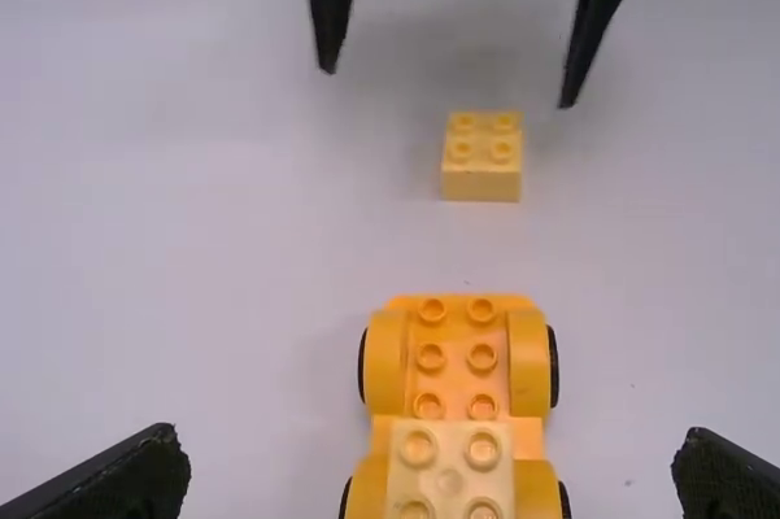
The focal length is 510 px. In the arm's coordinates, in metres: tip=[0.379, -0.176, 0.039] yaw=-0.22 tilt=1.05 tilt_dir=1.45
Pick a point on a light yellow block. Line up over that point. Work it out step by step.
Light yellow block: pixel (449, 485)
Going straight down, the gripper lands at: (453, 490)
Error right in the image ≈ -0.001 m
Error up in the image ≈ 0.001 m
Image right, in the arm's axes = (cos(yaw), sin(yaw)) = (cos(-0.22), sin(-0.22)) = (0.976, -0.218)
Image up, in the arm's axes = (-sin(yaw), cos(yaw)) = (0.218, 0.976)
Move = error right × image right + error up × image up = -0.001 × (0.976, -0.218) + 0.001 × (0.218, 0.976) = (-0.001, 0.001) m
Goal = tip + move = (0.379, -0.176) + (-0.001, 0.001) = (0.378, -0.175) m
Length of the move = √((-0.001)² + 0.001²) = 0.001 m
Lined up to begin with (within 0.02 m)? 0.001 < 0.02, so yes
